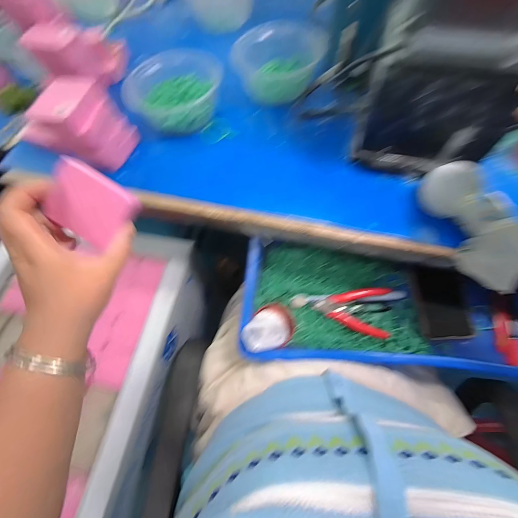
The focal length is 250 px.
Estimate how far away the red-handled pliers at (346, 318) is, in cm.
39.2
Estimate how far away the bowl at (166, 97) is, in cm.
37.9
